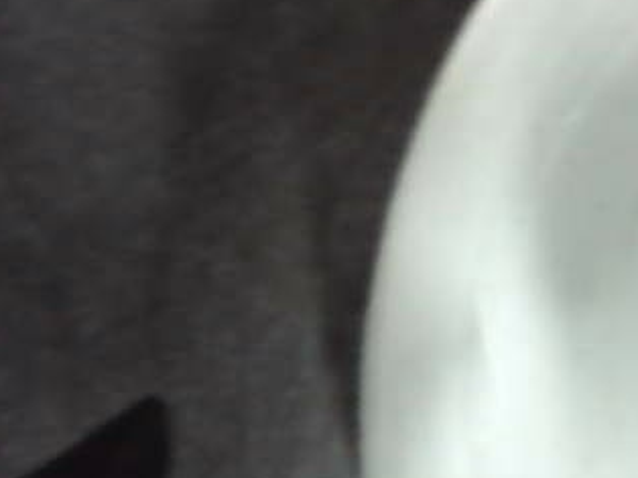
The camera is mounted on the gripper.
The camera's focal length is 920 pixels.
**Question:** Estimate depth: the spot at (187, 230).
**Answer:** That's 5.5 in.

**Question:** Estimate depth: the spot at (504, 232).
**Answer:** That's 5.4 in.

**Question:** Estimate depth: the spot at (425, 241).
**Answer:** That's 4.9 in.

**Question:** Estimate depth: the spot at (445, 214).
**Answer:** That's 5.0 in.

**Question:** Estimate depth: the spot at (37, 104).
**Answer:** That's 5.4 in.

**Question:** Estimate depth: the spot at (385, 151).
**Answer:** That's 5.6 in.

